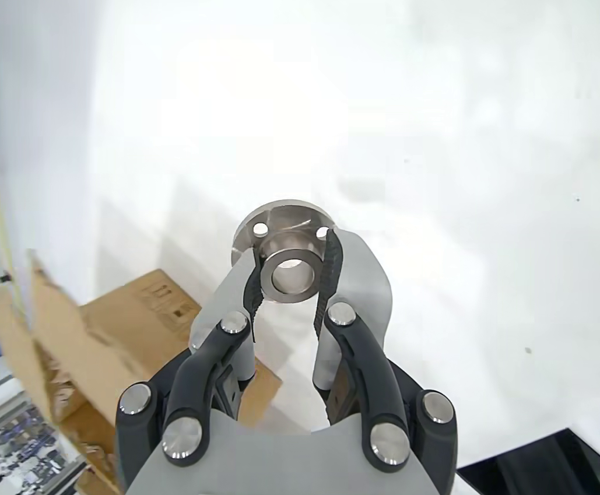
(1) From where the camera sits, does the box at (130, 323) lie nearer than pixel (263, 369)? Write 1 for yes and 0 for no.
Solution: 1
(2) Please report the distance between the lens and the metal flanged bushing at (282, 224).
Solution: Maybe 12.4 cm.
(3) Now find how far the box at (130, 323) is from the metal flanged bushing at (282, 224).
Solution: roughly 28.9 cm
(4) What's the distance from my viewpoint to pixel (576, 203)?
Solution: It's about 16.6 cm away.
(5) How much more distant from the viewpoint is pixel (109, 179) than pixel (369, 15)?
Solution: It's 19.3 cm deeper.
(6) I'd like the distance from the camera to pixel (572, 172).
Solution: 16.1 cm, roughly.
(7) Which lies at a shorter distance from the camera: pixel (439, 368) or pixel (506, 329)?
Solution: Pixel (506, 329) is in front.
